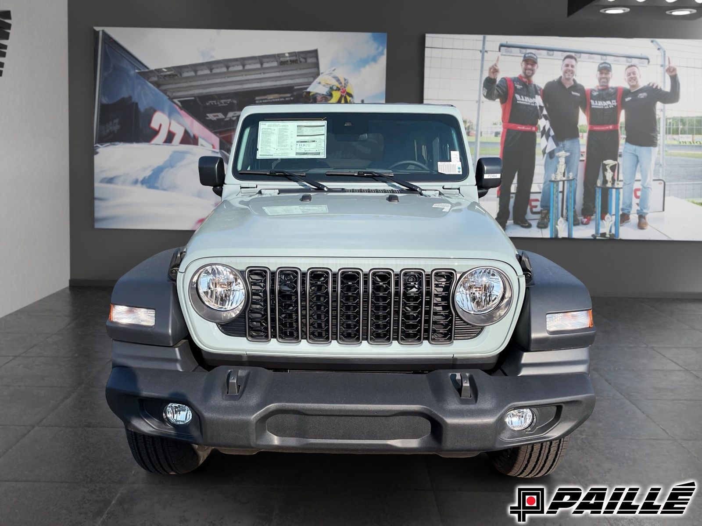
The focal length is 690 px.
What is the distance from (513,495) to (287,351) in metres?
1.29

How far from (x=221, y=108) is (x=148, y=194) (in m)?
1.32

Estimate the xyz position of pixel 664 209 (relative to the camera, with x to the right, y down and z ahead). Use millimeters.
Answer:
(3646, -619, 8016)

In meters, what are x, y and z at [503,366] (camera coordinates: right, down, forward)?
(0.59, 0.40, 2.69)

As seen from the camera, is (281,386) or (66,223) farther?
(66,223)

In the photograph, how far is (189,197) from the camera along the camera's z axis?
8.05 metres

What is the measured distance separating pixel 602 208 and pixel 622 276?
875mm

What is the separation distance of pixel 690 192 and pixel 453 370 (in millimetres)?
6566

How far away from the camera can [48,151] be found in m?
7.55

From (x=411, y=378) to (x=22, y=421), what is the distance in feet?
8.21

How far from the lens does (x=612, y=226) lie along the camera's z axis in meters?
8.05

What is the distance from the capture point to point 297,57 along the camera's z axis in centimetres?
788

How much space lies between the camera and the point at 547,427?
2.59 metres

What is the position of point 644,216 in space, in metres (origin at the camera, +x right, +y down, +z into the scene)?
(3.41, -0.54, 8.03)

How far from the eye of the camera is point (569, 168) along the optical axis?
8000 millimetres

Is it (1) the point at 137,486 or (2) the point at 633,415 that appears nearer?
(1) the point at 137,486

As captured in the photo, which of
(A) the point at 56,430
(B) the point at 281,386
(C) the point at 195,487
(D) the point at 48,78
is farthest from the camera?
(D) the point at 48,78

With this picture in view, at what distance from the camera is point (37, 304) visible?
279 inches

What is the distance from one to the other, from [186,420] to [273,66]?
606cm

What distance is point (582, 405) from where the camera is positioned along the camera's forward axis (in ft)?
8.41

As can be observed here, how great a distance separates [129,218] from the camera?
8.12 m

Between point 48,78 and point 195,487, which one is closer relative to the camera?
point 195,487

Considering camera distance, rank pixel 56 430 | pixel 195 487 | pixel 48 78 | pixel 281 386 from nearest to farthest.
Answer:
pixel 281 386 → pixel 195 487 → pixel 56 430 → pixel 48 78
